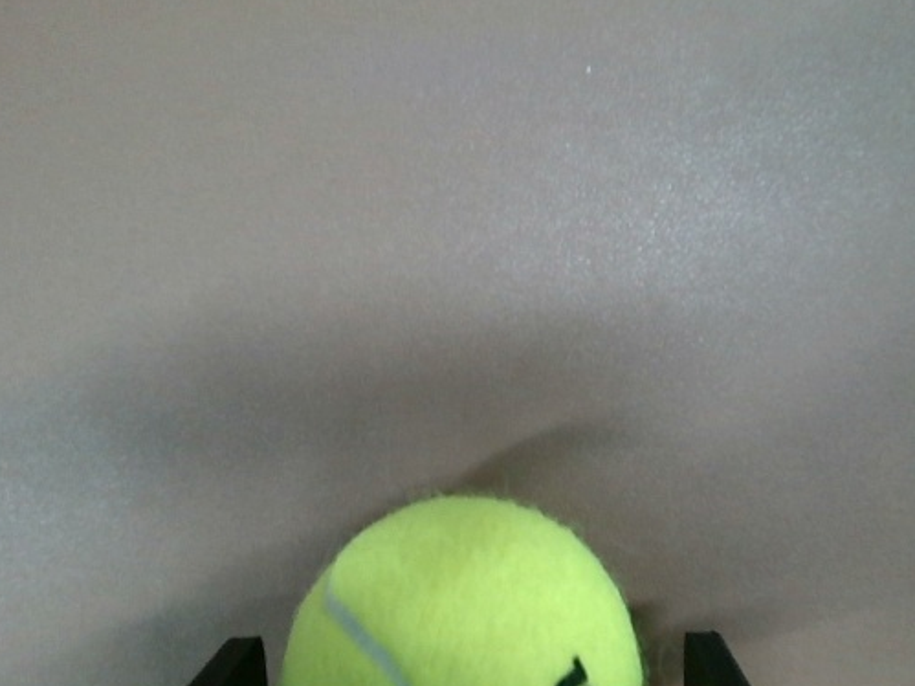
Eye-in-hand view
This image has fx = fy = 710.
Right now, the tennis ball at (463, 668) is 2.3 in from the gripper tips.
